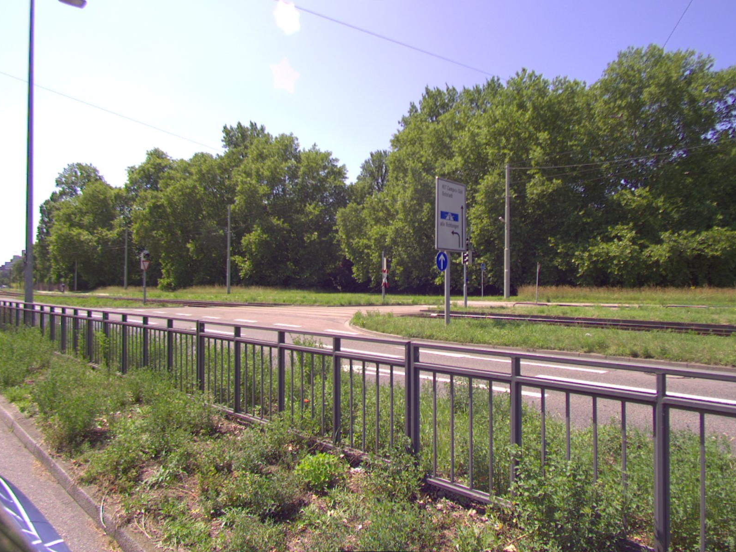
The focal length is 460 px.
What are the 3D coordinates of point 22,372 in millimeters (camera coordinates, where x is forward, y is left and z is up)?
(6147, 4529, -1231)

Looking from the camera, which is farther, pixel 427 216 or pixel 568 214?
pixel 427 216

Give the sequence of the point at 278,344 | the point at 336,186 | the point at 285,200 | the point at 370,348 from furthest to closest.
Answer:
the point at 336,186
the point at 285,200
the point at 278,344
the point at 370,348

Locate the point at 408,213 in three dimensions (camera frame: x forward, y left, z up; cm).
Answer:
(4789, -422, 632)

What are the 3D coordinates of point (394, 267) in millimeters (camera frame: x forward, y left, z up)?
(49365, -2897, 945)

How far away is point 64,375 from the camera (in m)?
6.18

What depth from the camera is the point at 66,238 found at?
81036mm

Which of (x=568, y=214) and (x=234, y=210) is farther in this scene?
(x=234, y=210)

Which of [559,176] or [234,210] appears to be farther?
[234,210]

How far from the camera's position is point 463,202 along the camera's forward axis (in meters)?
14.4

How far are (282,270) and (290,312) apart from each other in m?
39.4

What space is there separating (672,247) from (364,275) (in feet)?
101

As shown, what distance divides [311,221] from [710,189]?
148 ft

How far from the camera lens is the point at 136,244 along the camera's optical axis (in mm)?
69671

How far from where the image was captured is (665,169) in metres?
38.2

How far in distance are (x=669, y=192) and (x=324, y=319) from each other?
36590 millimetres

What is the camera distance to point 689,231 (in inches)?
1487

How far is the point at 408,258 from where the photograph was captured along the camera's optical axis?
48.1 m

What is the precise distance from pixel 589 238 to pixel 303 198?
137 ft

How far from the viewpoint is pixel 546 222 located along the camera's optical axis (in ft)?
138

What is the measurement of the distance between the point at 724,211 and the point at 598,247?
11638 millimetres

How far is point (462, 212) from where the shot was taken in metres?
14.2

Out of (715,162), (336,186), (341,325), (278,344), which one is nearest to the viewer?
(278,344)
